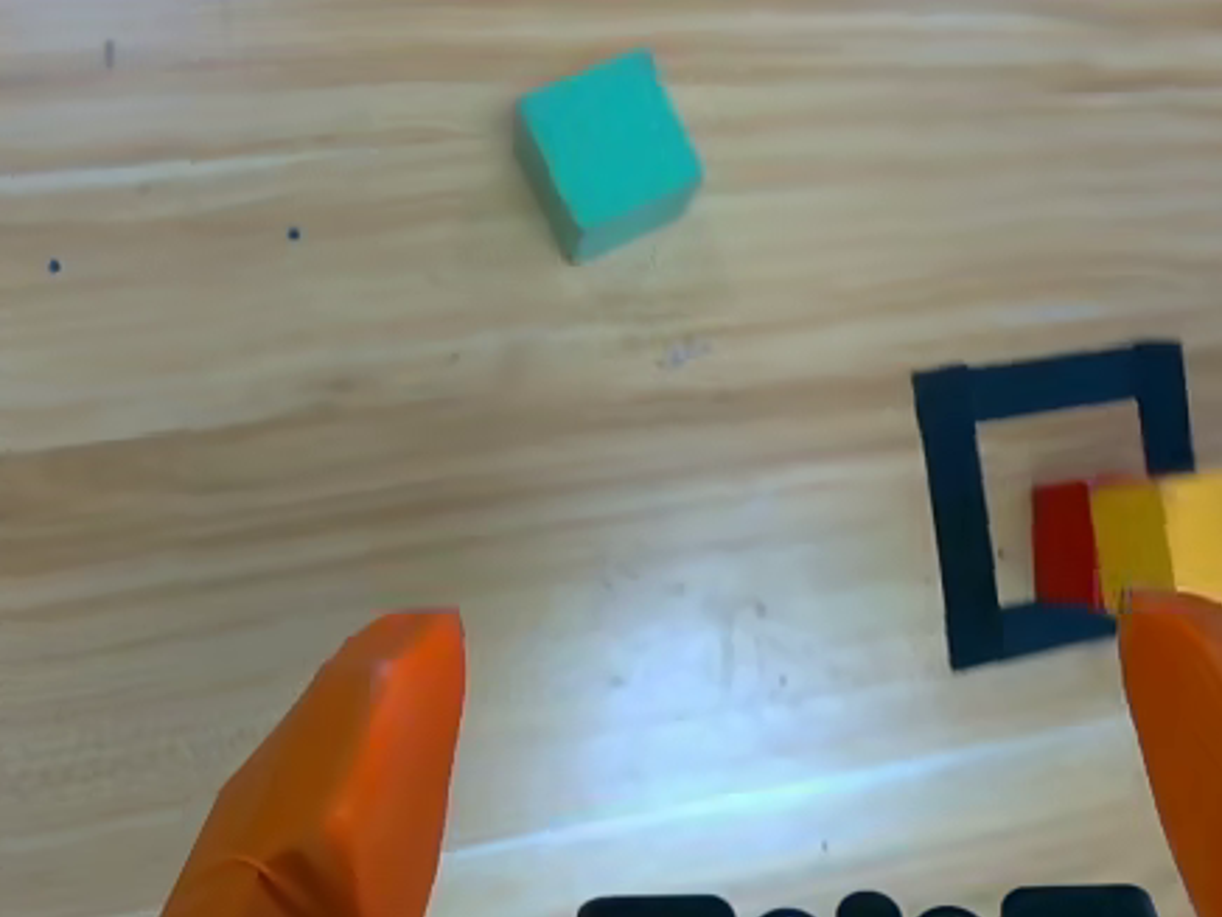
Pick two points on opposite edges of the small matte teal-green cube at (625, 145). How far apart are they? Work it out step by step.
Actual size ≈ 4.4 cm
Edges: (537, 186), (680, 121)
Size in the image = √((680 - 537)² + (186 - 121)²) = 157 px
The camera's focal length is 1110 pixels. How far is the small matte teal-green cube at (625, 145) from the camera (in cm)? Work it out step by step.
Distance = focal length × actual size / size in the image = 1110 × 4.4 / 157 = 31.1 cm
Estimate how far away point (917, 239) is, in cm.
36.9
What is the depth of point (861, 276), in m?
0.365
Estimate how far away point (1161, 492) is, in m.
0.305
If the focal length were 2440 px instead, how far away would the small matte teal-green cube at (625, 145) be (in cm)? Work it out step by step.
Distance = focal length × actual size / size in the image = 2440 × 4.4 / 157 = 68.4 cm
